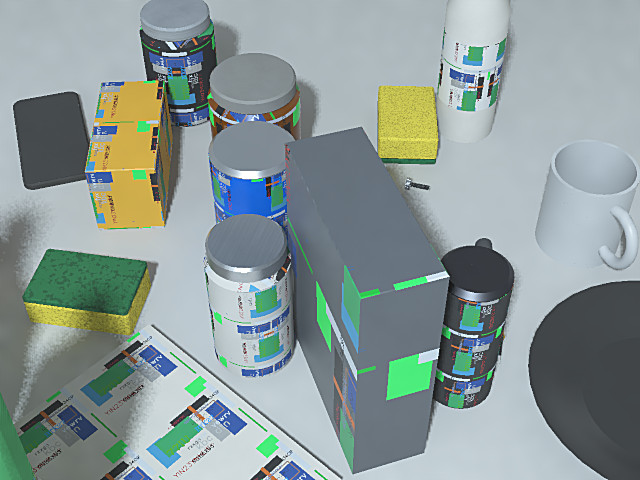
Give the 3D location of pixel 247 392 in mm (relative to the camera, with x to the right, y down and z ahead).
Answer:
(-57, 120, 739)

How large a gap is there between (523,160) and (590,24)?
272 millimetres

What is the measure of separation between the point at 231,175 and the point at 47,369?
21.5 cm

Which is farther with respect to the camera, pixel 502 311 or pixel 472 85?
pixel 472 85

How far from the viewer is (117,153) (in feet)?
2.728

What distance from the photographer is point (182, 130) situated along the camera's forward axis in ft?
3.180

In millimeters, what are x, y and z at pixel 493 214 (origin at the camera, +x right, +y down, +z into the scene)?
(163, -24, 881)

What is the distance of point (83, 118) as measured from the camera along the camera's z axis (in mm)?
983

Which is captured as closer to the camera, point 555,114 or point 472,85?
point 472,85

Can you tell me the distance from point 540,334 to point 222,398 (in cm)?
25.7

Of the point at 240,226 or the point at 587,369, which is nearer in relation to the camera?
the point at 240,226

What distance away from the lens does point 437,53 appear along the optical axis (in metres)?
1.066

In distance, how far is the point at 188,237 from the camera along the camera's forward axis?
86.0 centimetres

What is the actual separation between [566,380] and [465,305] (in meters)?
0.150

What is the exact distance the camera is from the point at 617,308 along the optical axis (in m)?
0.781

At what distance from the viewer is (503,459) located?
697 mm

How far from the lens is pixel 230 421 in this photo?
2.326 ft
